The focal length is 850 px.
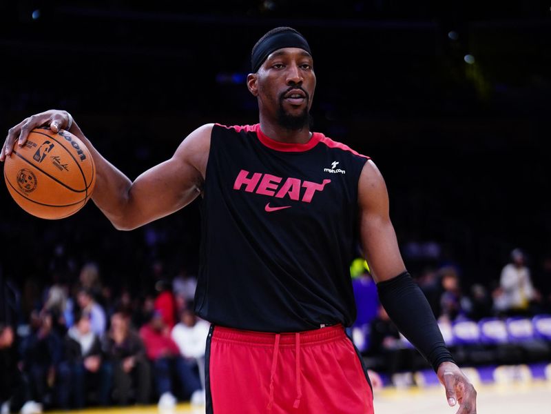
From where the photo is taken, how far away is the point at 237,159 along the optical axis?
3189mm

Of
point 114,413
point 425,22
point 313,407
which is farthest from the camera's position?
point 425,22

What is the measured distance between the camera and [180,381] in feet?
34.7

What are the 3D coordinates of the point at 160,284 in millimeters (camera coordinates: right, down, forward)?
(-1805, 1220, 13312)

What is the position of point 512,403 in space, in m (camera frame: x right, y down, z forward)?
(2.78, 2.30, 9.93)

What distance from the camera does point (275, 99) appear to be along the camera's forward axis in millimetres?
3201

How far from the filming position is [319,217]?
3053 millimetres

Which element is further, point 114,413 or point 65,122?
point 114,413

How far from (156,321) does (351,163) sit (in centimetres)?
784

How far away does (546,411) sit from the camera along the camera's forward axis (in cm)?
912

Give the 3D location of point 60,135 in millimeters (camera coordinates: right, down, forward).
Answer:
(-803, -266, 3156)

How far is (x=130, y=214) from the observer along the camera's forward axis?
3.33m

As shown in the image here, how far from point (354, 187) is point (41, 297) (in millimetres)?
10680

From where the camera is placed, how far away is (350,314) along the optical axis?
315 cm

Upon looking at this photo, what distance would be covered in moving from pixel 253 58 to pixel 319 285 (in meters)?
0.95

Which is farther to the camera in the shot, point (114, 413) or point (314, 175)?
point (114, 413)

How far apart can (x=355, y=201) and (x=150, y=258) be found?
44.5 ft

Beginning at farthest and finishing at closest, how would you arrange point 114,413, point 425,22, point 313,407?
point 425,22 > point 114,413 > point 313,407

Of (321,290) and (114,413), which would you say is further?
(114,413)

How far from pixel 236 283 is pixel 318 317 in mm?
313

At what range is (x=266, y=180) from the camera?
3.11 m

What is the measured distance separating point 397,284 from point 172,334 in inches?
317

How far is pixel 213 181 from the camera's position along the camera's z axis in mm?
3164
